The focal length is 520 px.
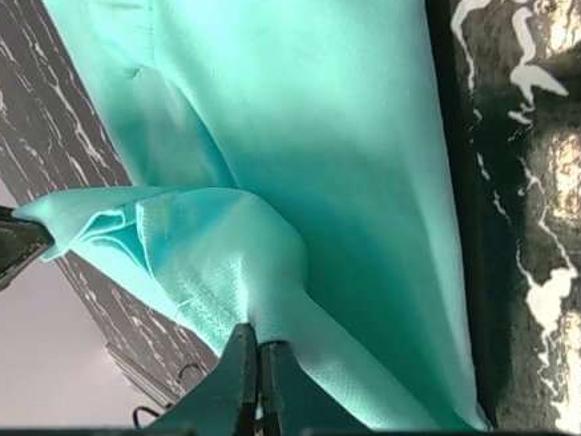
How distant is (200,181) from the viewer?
0.254 m

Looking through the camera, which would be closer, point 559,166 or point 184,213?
point 559,166

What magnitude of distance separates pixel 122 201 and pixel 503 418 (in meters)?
0.187

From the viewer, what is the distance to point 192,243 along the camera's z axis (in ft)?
0.631

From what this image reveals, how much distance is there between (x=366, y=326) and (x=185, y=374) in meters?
0.417

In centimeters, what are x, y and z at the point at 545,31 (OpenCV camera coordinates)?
(5.8, -4.2, 12.4)

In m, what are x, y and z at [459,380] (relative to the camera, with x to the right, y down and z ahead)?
(0.065, 0.062, 0.197)

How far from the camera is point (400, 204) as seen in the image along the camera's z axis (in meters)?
0.171

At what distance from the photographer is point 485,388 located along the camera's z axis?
20.9 centimetres

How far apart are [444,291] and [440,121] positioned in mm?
60

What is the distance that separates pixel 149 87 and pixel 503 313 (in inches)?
7.09

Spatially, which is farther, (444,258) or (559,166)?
(444,258)

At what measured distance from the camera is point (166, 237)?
0.199m

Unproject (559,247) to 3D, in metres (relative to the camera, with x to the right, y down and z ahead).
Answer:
(0.077, 0.009, 0.151)

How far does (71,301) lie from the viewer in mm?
834

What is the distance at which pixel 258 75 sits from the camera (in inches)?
7.11

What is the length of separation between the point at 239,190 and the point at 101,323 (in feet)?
2.164

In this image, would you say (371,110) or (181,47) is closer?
(371,110)

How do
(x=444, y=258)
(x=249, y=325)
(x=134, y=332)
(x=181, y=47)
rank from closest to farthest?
(x=249, y=325)
(x=444, y=258)
(x=181, y=47)
(x=134, y=332)

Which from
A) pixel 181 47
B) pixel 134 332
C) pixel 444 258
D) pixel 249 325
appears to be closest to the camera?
pixel 249 325

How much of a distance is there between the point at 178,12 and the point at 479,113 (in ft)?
0.357

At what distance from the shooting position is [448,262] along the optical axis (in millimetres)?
172

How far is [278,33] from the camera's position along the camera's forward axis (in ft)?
0.537
